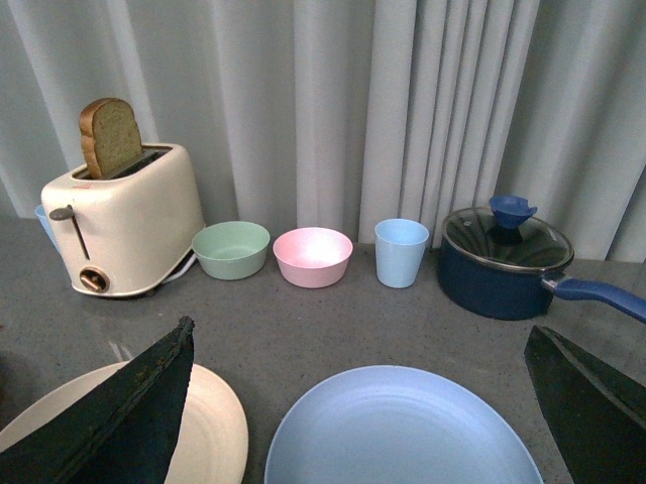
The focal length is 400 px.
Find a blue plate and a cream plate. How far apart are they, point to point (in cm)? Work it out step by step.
Blue plate: pixel (403, 434), depth ≈ 37.9 cm
Cream plate: pixel (218, 419), depth ≈ 37.2 cm
Difference in the image plane ≈ 17.4 cm
Depth difference = 37.9 - 37.2 = 0.7 cm
Straight-line distance = sqrt(difference in the image plane^2 + depth difference^2) = sqrt(17.4^2 + 0.7^2) = 17.4 cm
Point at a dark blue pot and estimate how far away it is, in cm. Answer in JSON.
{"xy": [504, 263], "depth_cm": 48.7}
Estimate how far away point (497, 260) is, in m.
0.493
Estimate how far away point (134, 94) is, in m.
0.607
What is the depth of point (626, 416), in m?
0.071
